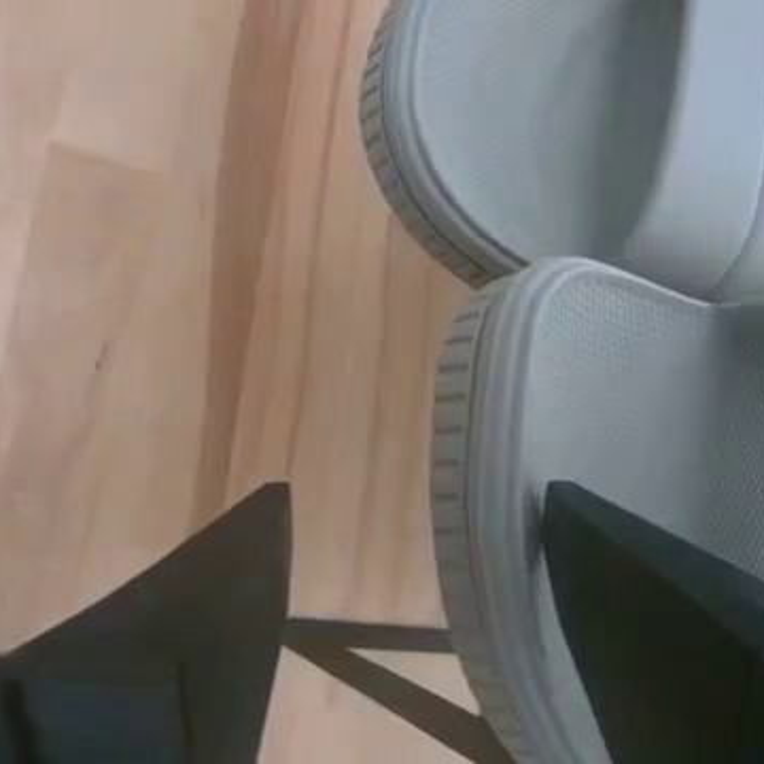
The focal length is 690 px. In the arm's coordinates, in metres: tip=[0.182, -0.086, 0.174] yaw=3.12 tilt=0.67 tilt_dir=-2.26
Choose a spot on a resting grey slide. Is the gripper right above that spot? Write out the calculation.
Resting grey slide: at (680, 139)
Where the gripper would land: (427, 504)
Error right in the image: about 0.061 m
Error up in the image: about 0.075 m
Image right, in the arm's axes = (cos(yaw), sin(yaw)) = (cos(3.12), sin(3.12)) = (-1.000, 0.022)
Image up, in the arm's axes = (-sin(yaw), cos(yaw)) = (-0.022, -1.000)
Move = error right * image right + error up * image up = 0.061 * (-1.000, 0.022) + 0.075 * (-0.022, -1.000) = (-0.063, -0.074) m
New position = tip + move = (0.182, -0.086) + (-0.063, -0.074) = (0.119, -0.160) m
Length of the move = sqrt((-0.063)^2 + (-0.074)^2) = 0.097 m
Lined up (within 0.02 m)? 0.097 >= 0.02, so no
